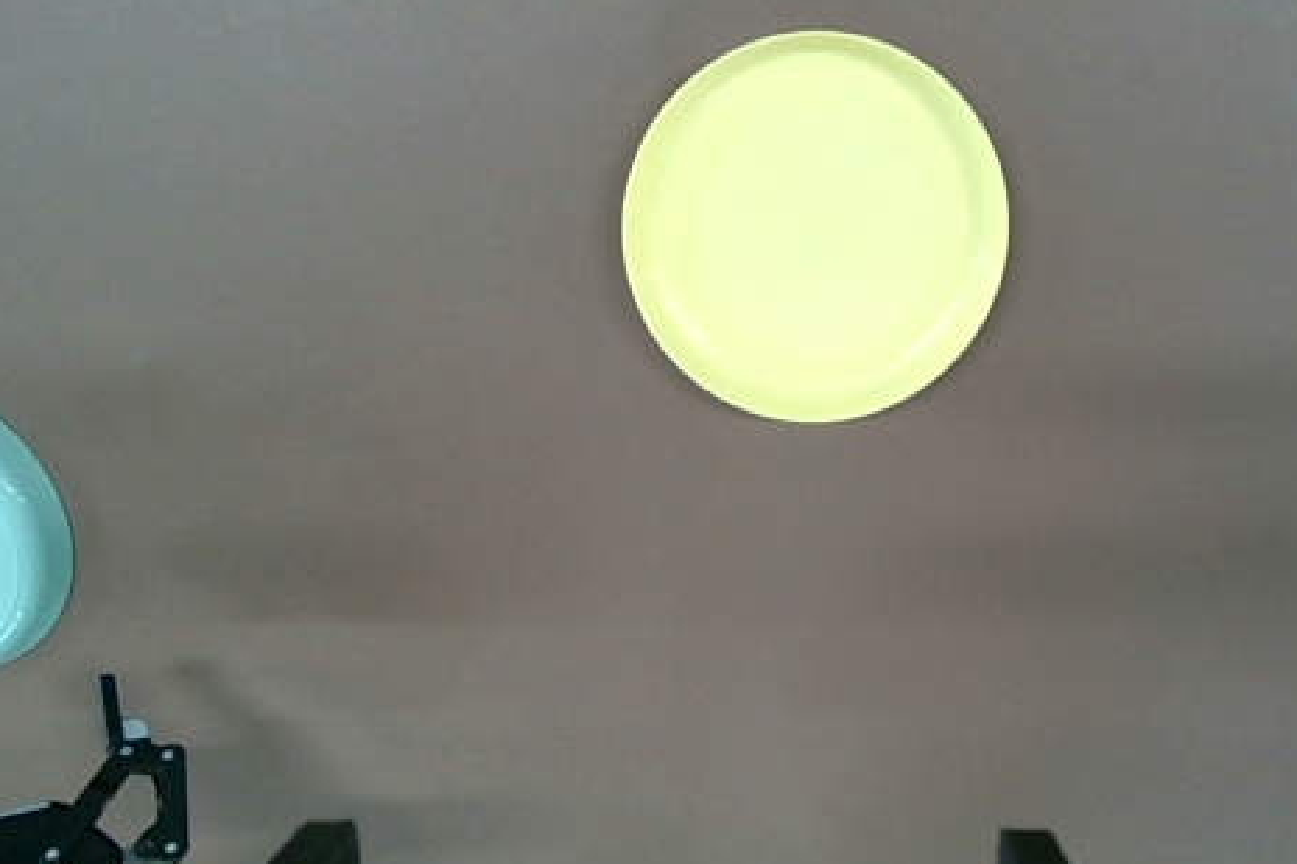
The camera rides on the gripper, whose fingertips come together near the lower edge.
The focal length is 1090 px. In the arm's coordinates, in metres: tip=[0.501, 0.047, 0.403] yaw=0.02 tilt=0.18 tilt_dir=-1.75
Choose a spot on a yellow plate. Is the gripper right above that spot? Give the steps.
Yellow plate: pixel (814, 194)
Spot straight below the gripper: (758, 356)
Gap right in the image ≈ 0.028 m
Gap up in the image ≈ 0.078 m
Image right, in the arm's axes = (cos(yaw), sin(yaw)) = (cos(0.02), sin(0.02)) = (1.000, 0.020)
Image up, in the arm's axes = (-sin(yaw), cos(yaw)) = (-0.020, 1.000)
Move = gap right × image right + gap up × image up = 0.028 × (1.000, 0.020) + 0.078 × (-0.020, 1.000) = (0.026, 0.079) m
Goal = tip + move = (0.501, 0.047) + (0.026, 0.079) = (0.527, 0.126) m
Distance to move = √(0.026² + 0.079²) = 0.083 m
Lined up (within 0.02 m)? 0.083 ≥ 0.02, so no
